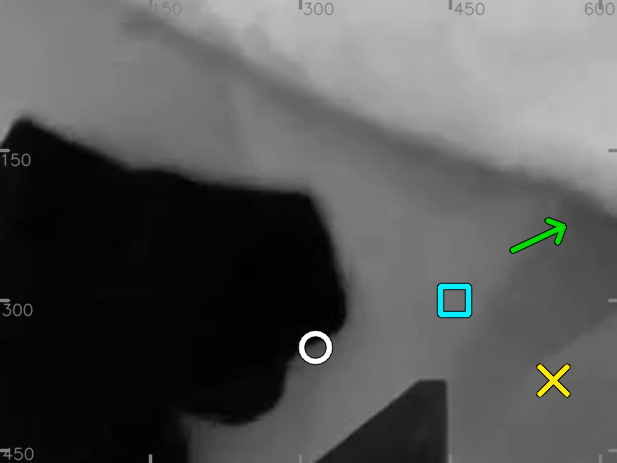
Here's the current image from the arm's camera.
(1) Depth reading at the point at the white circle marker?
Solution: About 25.3 cm from the camera.
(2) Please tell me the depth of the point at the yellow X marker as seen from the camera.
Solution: It's 21.8 cm away.
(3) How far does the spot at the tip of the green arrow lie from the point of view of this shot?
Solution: 22.6 cm.
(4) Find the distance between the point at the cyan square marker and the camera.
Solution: 23.8 cm or so.
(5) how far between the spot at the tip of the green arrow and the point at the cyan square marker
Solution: roughly 4.0 cm
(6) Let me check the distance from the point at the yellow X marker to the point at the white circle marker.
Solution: Around 7.5 cm, point to point.
